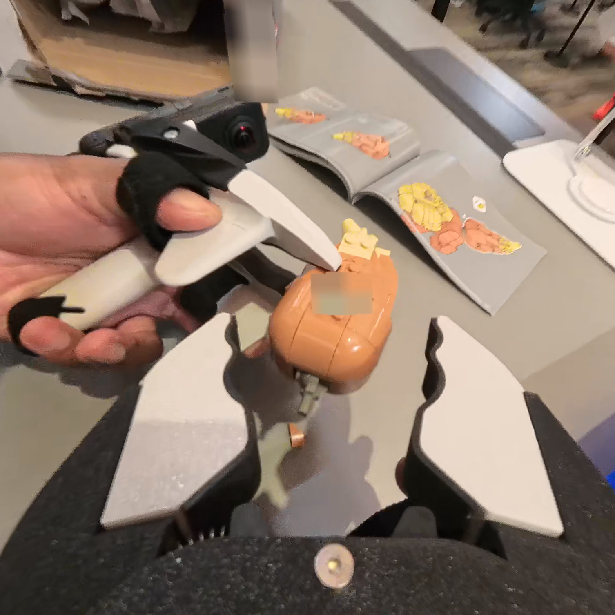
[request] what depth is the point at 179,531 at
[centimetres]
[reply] 6.0 cm
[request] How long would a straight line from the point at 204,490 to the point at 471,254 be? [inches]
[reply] 12.9 in
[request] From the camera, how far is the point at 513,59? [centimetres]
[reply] 287.3 cm
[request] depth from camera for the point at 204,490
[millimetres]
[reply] 63 mm
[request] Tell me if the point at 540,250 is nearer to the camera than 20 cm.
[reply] no
